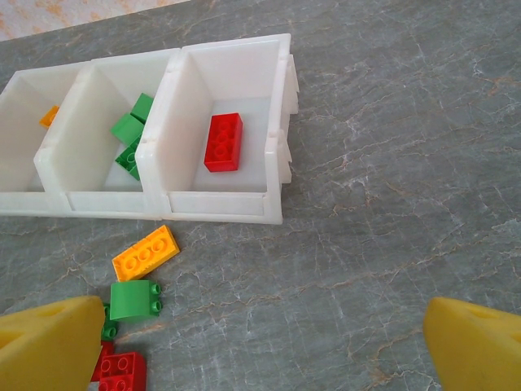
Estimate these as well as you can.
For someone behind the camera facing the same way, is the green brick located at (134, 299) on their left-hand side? yes
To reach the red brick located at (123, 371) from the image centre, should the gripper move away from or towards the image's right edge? away from
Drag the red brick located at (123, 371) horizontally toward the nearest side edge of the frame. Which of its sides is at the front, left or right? left
